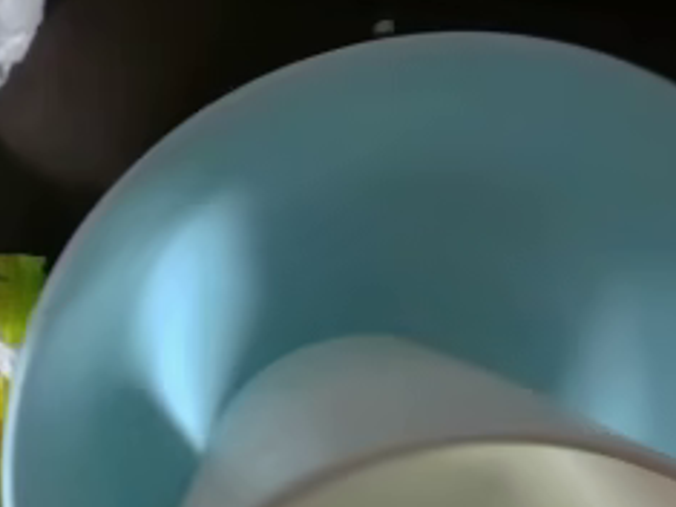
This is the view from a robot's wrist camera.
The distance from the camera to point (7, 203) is 6 inches.
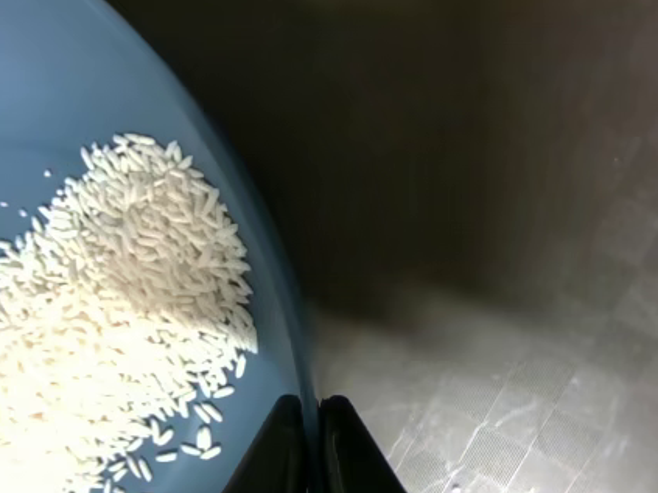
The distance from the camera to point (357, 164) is 5 inches.
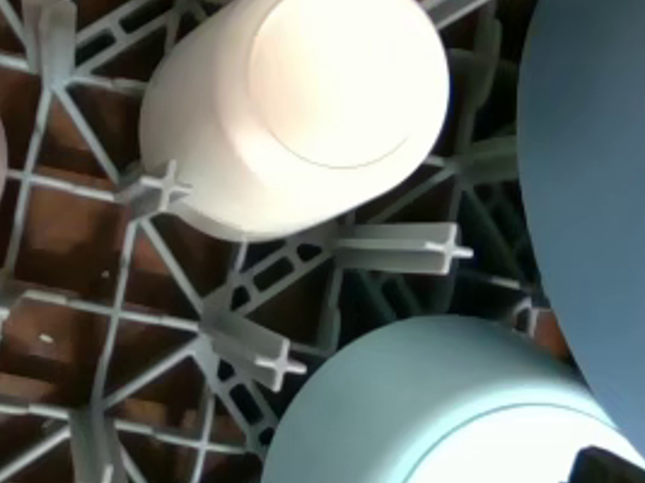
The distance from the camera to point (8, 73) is 10 inches.
